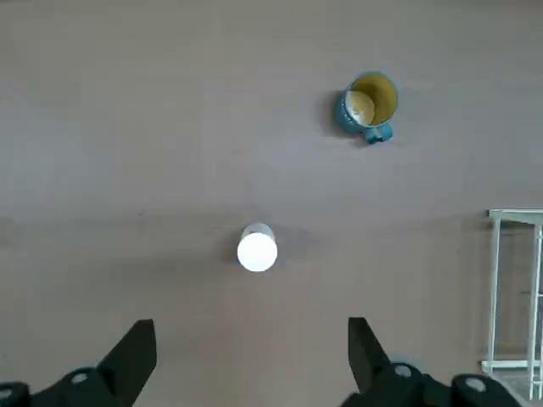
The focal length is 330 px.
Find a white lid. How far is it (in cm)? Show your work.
Pixel: (257, 248)
Opposite edges: (237, 252), (277, 252)
Size in pixels = 277 - 237 = 40 px
Actual size ~ 5.7 cm
Depth = focal length * actual size / size in pixels = 330 * 5.7 / 40 = 47.0 cm
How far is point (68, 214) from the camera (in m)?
0.57
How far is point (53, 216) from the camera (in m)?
0.57
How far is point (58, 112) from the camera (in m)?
0.56
